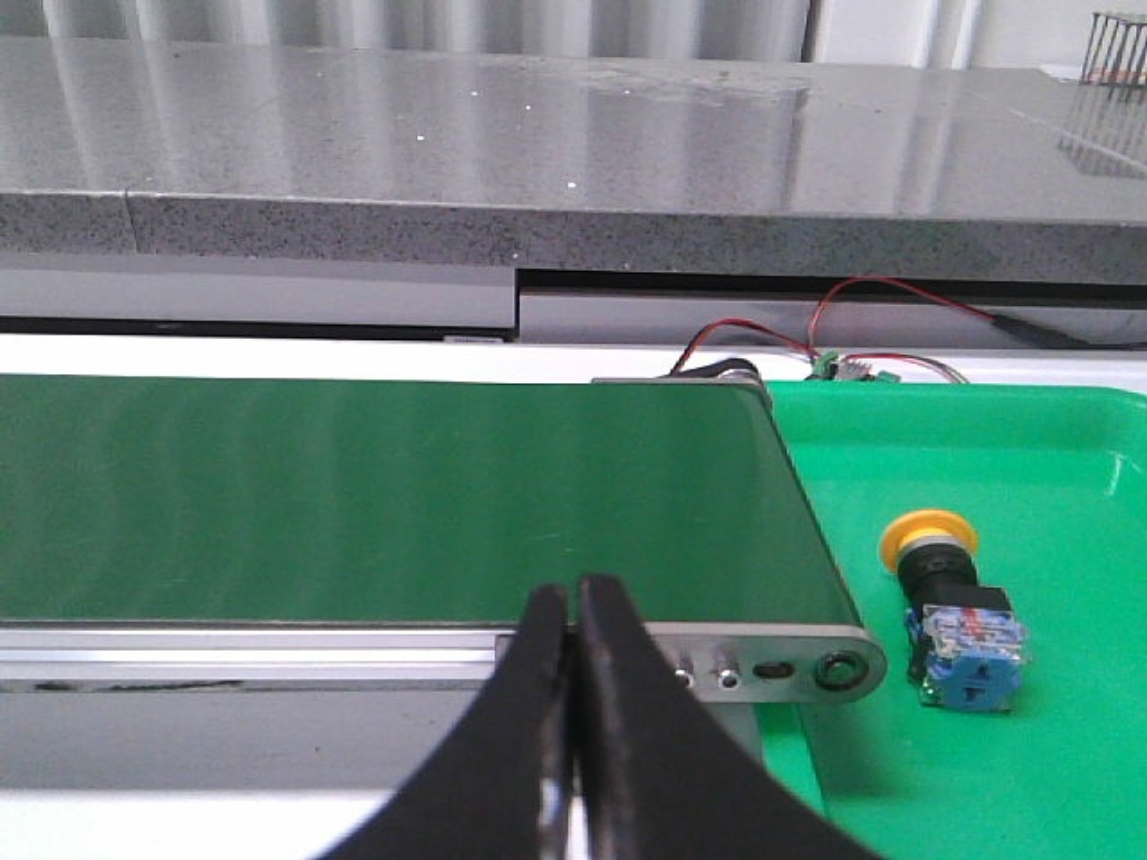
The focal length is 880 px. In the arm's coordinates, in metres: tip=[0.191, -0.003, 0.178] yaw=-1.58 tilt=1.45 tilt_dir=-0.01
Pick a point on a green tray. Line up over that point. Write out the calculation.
Green tray: pixel (1056, 466)
Spot straight below the gripper: below the image
Offset right in the image ~ 0.248 m
Offset up in the image ~ 0.312 m
Image right, in the arm's axes = (cos(yaw), sin(yaw)) = (cos(-1.58), sin(-1.58)) = (-0.009, -1.000)
Image up, in the arm's axes = (-sin(yaw), cos(yaw)) = (1.000, -0.009)
Move = offset right * image right + offset up * image up = 0.248 * (-0.009, -1.000) + 0.312 * (1.000, -0.009) = (0.310, -0.251) m
New position = tip + move = (0.191, -0.003) + (0.310, -0.251) = (0.501, -0.254) m
Distance to move = sqrt(0.310**2 + (-0.251)**2) = 0.399 m
Already lined up (within 0.02 m)? 0.399 >= 0.02, so no
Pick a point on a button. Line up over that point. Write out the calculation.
Button: pixel (950, 608)
Spot straight below the gripper: below the image
Offset right in the image ~ 0.132 m
Offset up in the image ~ 0.166 m
Image right, in the arm's axes = (cos(yaw), sin(yaw)) = (cos(-1.58), sin(-1.58)) = (-0.009, -1.000)
Image up, in the arm's axes = (-sin(yaw), cos(yaw)) = (1.000, -0.009)
Move = offset right * image right + offset up * image up = 0.132 * (-0.009, -1.000) + 0.166 * (1.000, -0.009) = (0.165, -0.133) m
New position = tip + move = (0.191, -0.003) + (0.165, -0.133) = (0.356, -0.136) m
Distance to move = sqrt(0.165**2 + (-0.133)**2) = 0.212 m
Already lined up (within 0.02 m)? 0.212 >= 0.02, so no
